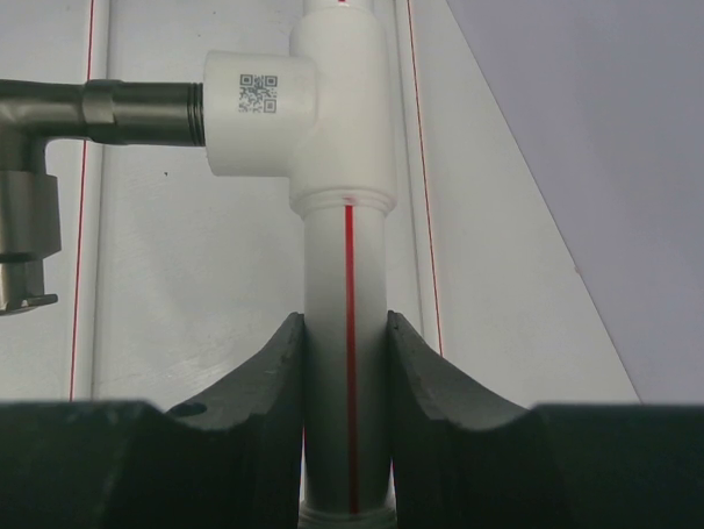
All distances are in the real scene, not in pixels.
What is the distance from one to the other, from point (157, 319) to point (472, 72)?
53.9 centimetres

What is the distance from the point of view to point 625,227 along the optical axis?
527mm

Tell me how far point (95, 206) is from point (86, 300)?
100mm

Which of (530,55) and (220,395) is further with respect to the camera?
(530,55)

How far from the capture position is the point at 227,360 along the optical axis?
0.47 m

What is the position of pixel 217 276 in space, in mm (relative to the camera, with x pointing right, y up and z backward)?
(-148, -13, -485)

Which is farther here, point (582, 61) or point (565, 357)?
point (565, 357)

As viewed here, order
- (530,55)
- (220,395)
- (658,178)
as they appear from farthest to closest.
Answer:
(530,55)
(658,178)
(220,395)

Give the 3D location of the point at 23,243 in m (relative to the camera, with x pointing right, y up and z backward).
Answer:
(-0.085, 0.005, -0.112)

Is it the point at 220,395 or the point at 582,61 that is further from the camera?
the point at 582,61

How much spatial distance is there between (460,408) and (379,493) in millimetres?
50

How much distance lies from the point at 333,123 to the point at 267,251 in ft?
1.34

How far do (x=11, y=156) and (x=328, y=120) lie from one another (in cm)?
7.9

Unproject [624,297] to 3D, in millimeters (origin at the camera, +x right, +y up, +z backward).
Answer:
(347, -42, -559)

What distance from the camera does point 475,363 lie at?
1.822ft

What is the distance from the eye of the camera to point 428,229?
0.57 meters

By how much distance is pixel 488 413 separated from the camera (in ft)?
0.23

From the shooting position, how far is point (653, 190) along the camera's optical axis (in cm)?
48.3

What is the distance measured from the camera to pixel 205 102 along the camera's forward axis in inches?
3.95

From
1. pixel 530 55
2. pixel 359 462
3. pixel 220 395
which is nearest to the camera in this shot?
pixel 220 395

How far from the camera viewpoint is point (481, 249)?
1.935ft

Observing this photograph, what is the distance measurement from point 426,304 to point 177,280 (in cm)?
29.2

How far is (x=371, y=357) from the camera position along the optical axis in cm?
11.2
